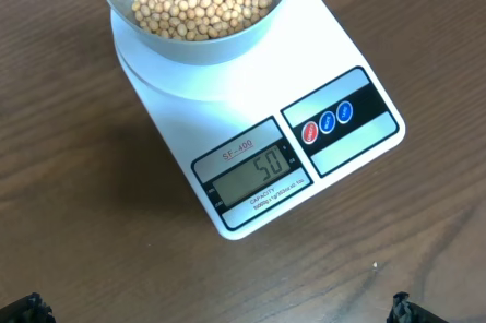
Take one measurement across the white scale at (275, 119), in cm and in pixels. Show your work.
True span ≈ 15.0 cm
Edge pixels: (162, 134), (341, 28)
Span in pixels = √((341 − 162)² + (134 − 28)²) = 208 px
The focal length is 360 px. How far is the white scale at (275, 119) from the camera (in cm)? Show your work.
Depth = focal length × true span ÷ span in pixels = 360 × 15.0 ÷ 208 = 26.0 cm
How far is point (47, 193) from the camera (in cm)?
26.7
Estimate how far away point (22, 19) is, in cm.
29.4
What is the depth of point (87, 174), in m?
0.268
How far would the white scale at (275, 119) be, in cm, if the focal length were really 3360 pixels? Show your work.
Depth = focal length × true span ÷ span in pixels = 3360 × 15.0 ÷ 208 = 242.3 cm
